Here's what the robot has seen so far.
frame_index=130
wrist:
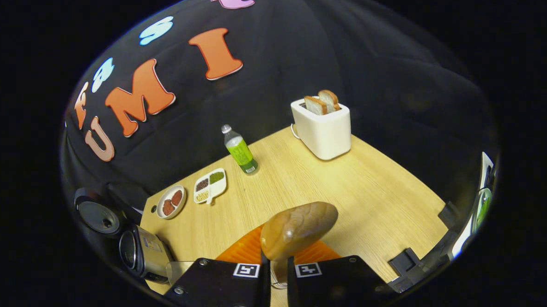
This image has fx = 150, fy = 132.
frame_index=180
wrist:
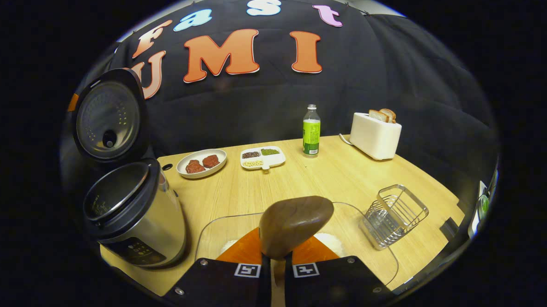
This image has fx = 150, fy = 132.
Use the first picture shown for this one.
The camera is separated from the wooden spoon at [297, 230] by 7 centimetres.
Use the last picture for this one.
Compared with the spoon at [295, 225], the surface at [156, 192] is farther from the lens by 10 centimetres.
